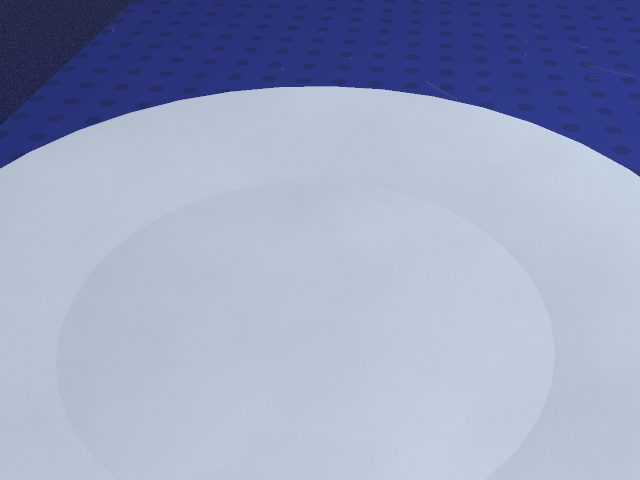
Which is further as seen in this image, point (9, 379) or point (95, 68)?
point (95, 68)

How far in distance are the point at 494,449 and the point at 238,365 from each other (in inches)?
2.99

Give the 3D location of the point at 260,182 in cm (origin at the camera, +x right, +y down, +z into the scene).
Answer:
(-2.4, -2.4, 28.3)

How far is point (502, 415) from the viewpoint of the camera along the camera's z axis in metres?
0.188

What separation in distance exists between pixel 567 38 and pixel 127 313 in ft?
1.055

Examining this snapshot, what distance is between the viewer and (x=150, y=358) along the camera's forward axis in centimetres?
20.6

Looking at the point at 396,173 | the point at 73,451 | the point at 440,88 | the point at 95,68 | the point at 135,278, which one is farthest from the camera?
the point at 95,68

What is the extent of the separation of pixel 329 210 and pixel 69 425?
0.407 ft

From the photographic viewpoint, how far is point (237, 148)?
0.294 metres

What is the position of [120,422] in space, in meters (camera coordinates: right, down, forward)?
(-0.054, 0.050, 0.188)

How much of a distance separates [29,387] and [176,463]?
0.168 feet

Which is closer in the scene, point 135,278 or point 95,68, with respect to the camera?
point 135,278

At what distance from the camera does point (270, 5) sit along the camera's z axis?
46.9cm

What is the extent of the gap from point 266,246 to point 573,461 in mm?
125

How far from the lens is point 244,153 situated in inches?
11.50

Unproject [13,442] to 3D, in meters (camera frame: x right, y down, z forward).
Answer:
(-0.079, 0.052, 0.178)

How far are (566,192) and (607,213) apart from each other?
0.060 ft

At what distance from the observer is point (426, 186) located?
0.276 meters

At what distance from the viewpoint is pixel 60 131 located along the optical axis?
329mm

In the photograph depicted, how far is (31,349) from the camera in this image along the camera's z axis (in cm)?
20.7

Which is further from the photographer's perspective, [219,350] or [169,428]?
[219,350]

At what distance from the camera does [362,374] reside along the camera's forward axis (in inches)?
7.90

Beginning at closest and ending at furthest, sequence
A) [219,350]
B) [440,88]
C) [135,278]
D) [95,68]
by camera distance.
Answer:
[219,350] < [135,278] < [440,88] < [95,68]
